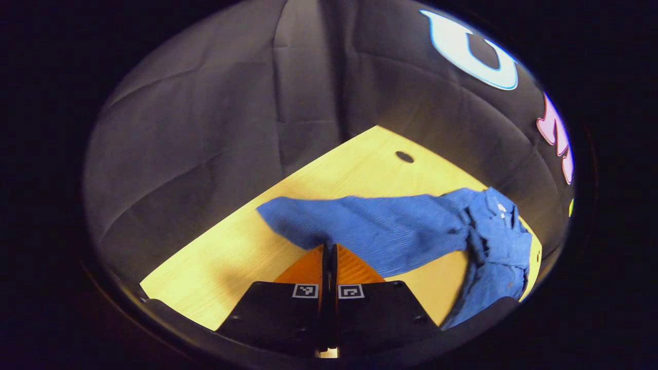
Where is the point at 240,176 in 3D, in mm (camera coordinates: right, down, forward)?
(-294, -50, 485)

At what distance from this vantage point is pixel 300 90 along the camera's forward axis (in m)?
0.431

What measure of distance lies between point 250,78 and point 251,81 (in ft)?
0.043

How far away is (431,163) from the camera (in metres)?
0.369

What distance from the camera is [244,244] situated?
17.3cm

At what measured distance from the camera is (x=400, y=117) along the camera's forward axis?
15.59 inches

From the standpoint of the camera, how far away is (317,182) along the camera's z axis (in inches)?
10.43

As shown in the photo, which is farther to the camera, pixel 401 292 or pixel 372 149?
pixel 372 149

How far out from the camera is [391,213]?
226mm

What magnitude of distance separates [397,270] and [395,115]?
436 millimetres

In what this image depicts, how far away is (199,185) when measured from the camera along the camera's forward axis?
383 millimetres

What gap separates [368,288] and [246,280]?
0.476 feet

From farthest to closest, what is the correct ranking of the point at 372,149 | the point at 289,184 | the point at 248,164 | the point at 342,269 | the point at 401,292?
the point at 248,164 > the point at 372,149 > the point at 289,184 > the point at 342,269 > the point at 401,292

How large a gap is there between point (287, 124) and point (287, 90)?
135mm

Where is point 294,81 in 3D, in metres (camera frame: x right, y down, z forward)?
(-0.108, -0.384, 0.399)

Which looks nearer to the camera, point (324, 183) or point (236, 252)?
point (236, 252)

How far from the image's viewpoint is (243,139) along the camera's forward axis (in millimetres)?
430

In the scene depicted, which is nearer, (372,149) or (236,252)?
(236,252)

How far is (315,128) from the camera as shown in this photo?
0.561 meters

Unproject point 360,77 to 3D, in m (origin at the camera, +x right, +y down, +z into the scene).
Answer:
(0.086, -0.359, 0.356)

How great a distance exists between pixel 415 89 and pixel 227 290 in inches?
22.54

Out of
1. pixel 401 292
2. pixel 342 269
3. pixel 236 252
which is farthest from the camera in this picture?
pixel 236 252

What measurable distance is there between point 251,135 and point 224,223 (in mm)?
364
